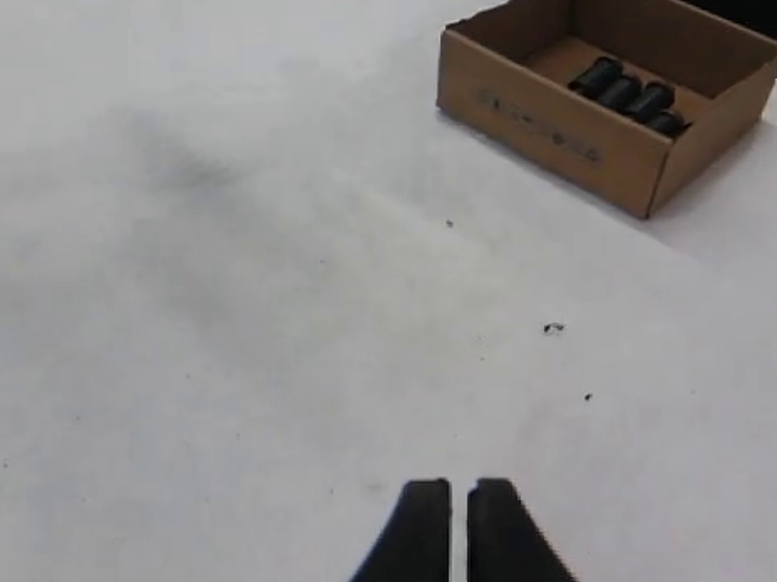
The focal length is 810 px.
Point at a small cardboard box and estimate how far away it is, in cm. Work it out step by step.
Location: (541, 119)
Edge pixels: (451, 23), (738, 142)
Size in the image = sqrt((738 - 451)**2 + (142 - 23)**2) = 311 px
Actual size ~ 18.9 cm
Depth = focal length * actual size / size in the image = 810 * 18.9 / 311 = 49.2 cm
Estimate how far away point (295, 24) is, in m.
0.561
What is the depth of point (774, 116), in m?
0.536
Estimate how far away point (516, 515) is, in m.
0.099
